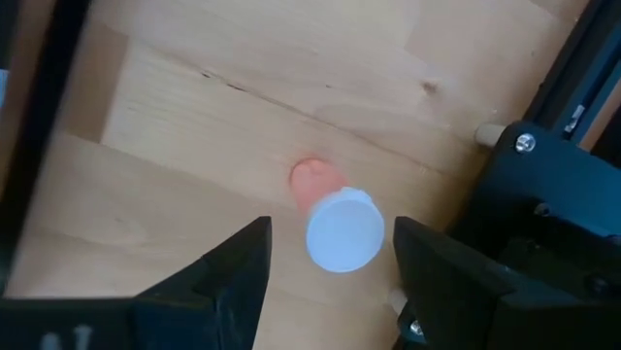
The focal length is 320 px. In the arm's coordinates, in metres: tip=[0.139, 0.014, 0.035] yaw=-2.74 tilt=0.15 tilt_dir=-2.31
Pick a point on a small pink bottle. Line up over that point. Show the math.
Small pink bottle: at (338, 226)
Going straight down, the gripper lands at: (340, 226)
Offset right in the image ≈ -0.003 m
Offset up in the image ≈ 0.004 m
Image right, in the arm's axes = (cos(yaw), sin(yaw)) = (cos(-2.74), sin(-2.74)) = (-0.920, -0.391)
Image up, in the arm's axes = (-sin(yaw), cos(yaw)) = (0.391, -0.920)
Move = offset right × image right + offset up × image up = -0.003 × (-0.920, -0.391) + 0.004 × (0.391, -0.920) = (0.004, -0.003) m
Goal = tip + move = (0.139, 0.014) + (0.004, -0.003) = (0.143, 0.011) m
Distance to move = √(0.004² + (-0.003)²) = 0.005 m
Lined up before the move (within 0.02 m)? 0.005 < 0.02, so yes
